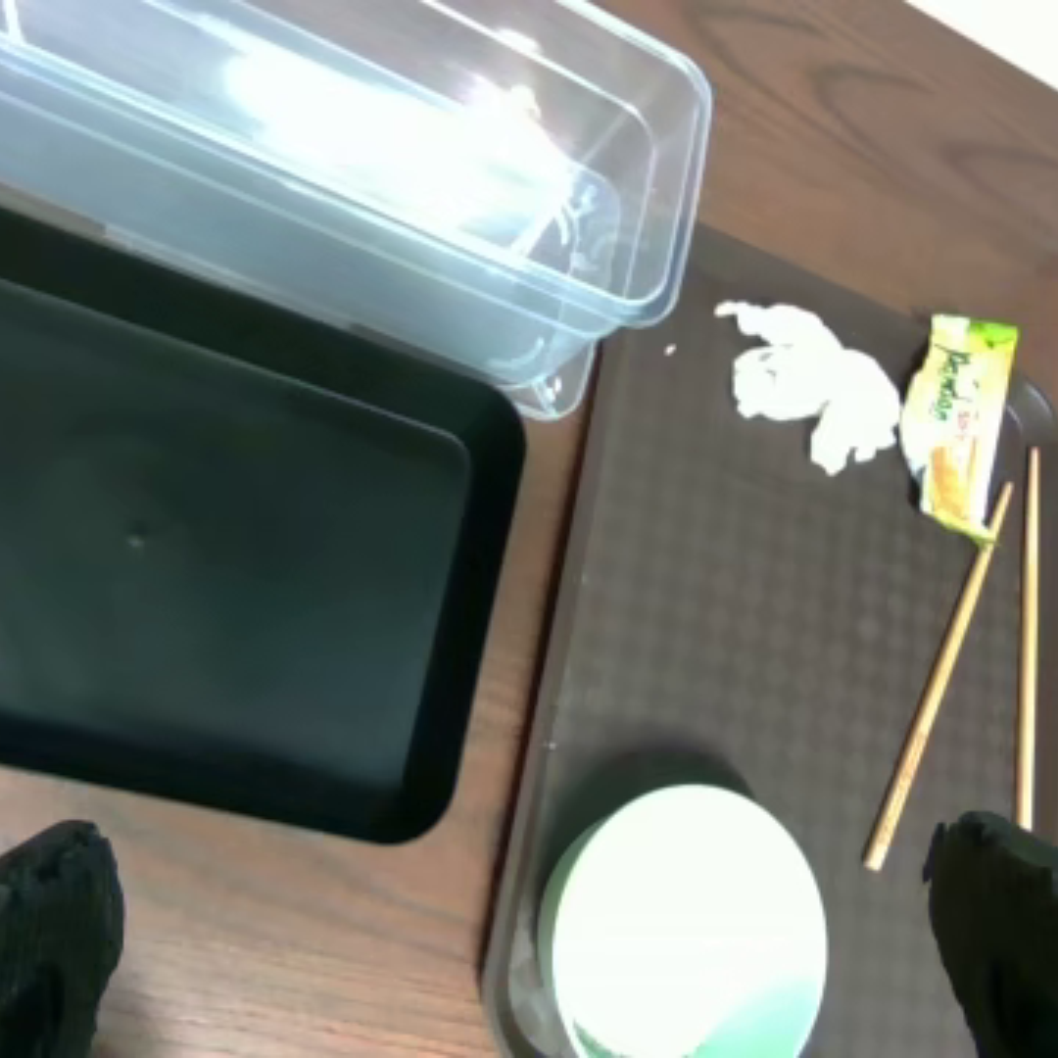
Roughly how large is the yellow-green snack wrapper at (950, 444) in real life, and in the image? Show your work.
Real span ≈ 11.7 cm
Opposite edges: (941, 522), (966, 318)
Span in pixels = sqrt((966 - 941)^2 + (522 - 318)^2) = 206 px
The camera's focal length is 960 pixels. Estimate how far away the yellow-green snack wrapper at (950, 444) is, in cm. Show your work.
Distance = focal length * real span / span in pixels = 960 * 11.7 / 206 = 54.5 cm
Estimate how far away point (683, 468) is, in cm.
46.4
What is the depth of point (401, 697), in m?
0.39
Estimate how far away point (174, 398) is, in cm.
38.3
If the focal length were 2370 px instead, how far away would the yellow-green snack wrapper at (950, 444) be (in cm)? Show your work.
Distance = focal length * real span / span in pixels = 2370 * 11.7 / 206 = 134.6 cm
